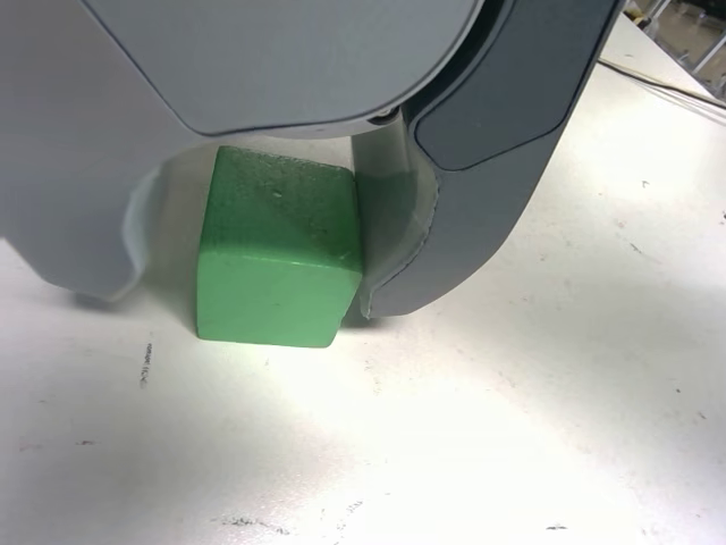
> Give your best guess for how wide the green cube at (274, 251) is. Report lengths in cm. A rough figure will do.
4 cm
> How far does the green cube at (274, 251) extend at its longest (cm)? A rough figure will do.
5 cm
